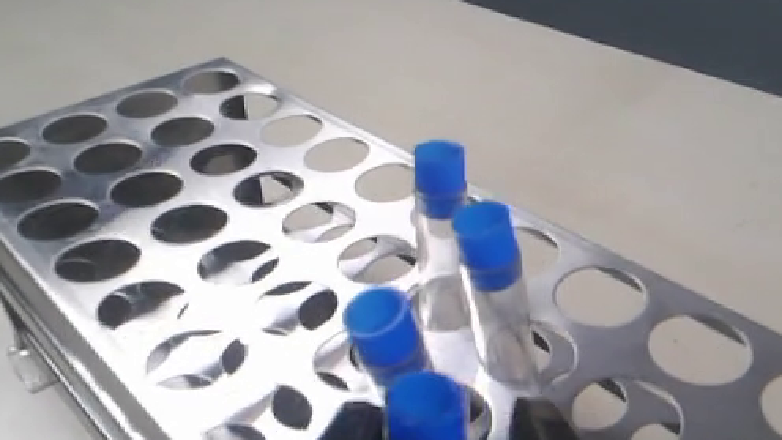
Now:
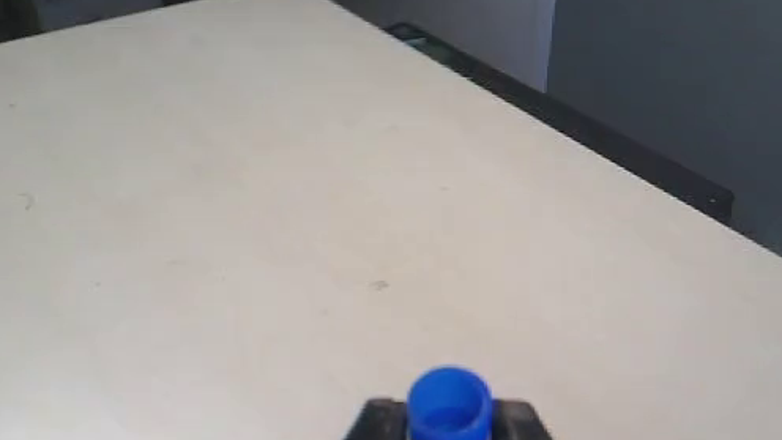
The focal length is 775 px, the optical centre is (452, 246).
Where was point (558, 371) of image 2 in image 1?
[355, 99]
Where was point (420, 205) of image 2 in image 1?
[265, 27]
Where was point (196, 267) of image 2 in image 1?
[74, 73]
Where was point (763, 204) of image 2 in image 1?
hidden
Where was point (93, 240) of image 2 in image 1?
out of view
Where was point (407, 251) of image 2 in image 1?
[249, 51]
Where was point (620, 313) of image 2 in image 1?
[414, 67]
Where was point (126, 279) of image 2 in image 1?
[17, 84]
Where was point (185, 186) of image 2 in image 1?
[72, 34]
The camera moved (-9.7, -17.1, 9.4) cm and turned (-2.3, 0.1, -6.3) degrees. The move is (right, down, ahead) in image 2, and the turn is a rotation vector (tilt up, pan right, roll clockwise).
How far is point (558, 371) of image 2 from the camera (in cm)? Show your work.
In image 1: (355, 99)
Lens distortion: small
With the camera's turn undone = (355, 99) rotated by (2.3, -0.1, 6.3) degrees = (371, 57)
Disparity in y = 57 − 371 = -314 px
Pixels from centre = 57 − 246 = -189 px
Depth = (focal length × move down − pixels from centre × move ahead) / disparity = (775 × (-17.1) − (-189) × 9.4) / (-314) = (-13252.5 − (-1776.6)) / (-314) = -11475.9 / (-314) = 36.5 cm
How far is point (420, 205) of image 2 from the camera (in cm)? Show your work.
In image 1: (265, 27)
Lens distortion: small
With the camera's turn undone = (265, 27) rotated by (2.3, -0.1, 6.3) degrees = (288, -27)
Disparity in y = -27 − 205 = -232 px
Pixels from centre = -27 − 246 = -273 px
Depth = (focal length × move down − pixels from centre × move ahead) / disparity = (775 × (-17.1) − (-273) × 9.4) / (-232) = (-13252.5 − (-2566.2)) / (-232) = -10686.3 / (-232) = 46.1 cm
